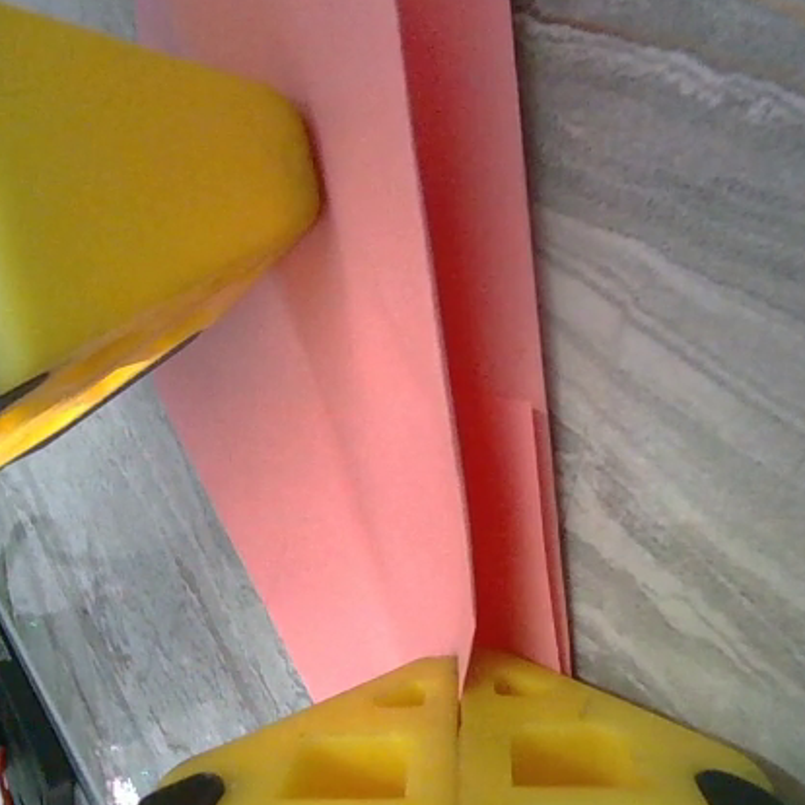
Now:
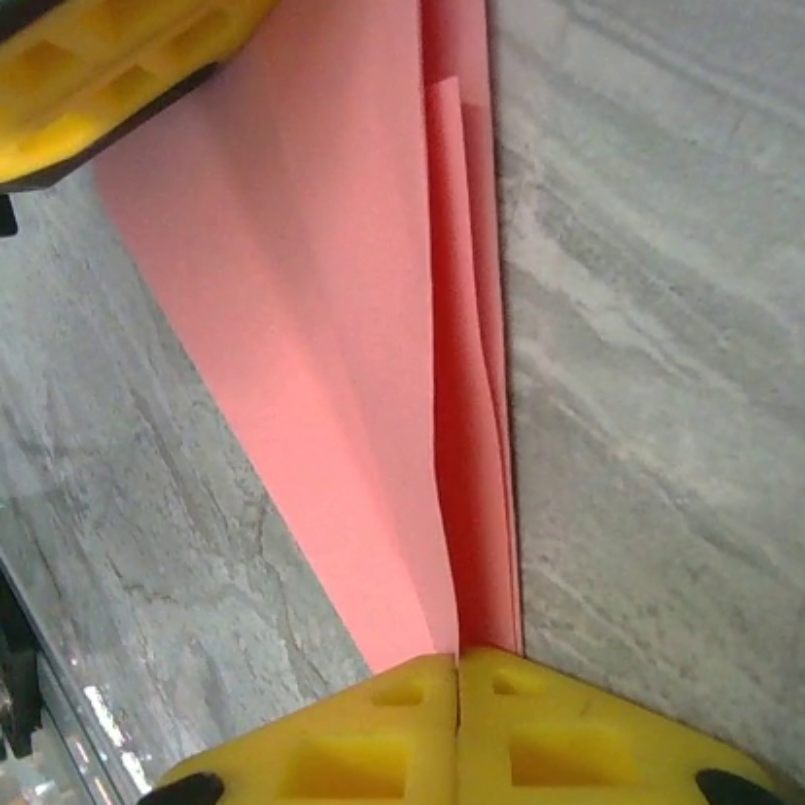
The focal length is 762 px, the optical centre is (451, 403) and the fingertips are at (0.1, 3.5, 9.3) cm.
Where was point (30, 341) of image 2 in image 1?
[70, 489]
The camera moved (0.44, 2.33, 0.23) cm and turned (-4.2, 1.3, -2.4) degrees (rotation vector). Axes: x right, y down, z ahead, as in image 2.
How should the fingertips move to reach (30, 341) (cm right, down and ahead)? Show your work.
In image 1: (70, 489)
Lens distortion: small
Corrected for the turn = (70, 489) rotated by (4.2, -1.3, 2.4) degrees = (48, 417)
Parallax in y = 417 - 341 = 76 px
Pixels from centre = 417 - 403 = 14 px
Depth = (focal length · move down - pixels from centre · move ahead) / parallax = (762 · 2.33 - 14 · 0.23) / 76 = (1775.46 - 3.22) / 76 = 1772.24 / 76 = 23.3 cm
Right of the camera ≈ -13.0 cm
Down from the camera ≈ -1.9 cm
Offset = (right, down, depth) - fingertips = (-13.0, -1.9, 23.3) - (0.1, 3.5, 9.3) = (-13.1, -5.4, 14.0) cm
Between the fingers? no
